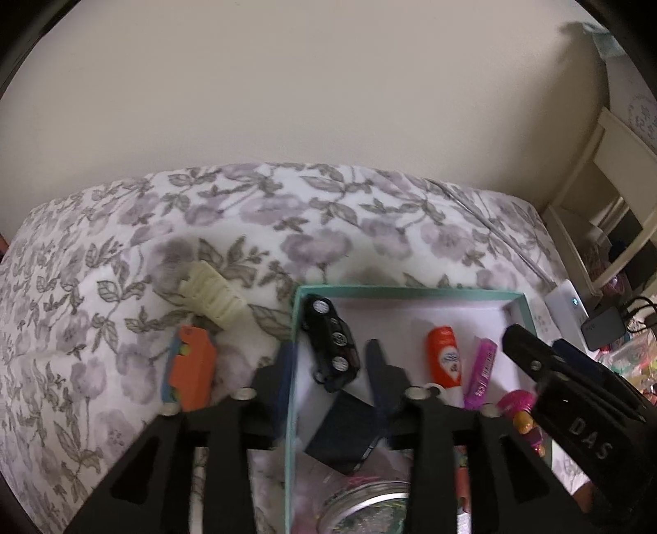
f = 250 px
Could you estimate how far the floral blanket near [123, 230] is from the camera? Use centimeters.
25.8 centimeters
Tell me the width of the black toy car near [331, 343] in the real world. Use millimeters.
32 millimeters
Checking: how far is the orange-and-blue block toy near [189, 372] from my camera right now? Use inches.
6.4 inches
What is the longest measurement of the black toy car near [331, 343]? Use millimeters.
70 millimeters
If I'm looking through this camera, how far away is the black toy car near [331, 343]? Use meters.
0.170 meters
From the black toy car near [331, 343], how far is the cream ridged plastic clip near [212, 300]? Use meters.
0.095 meters
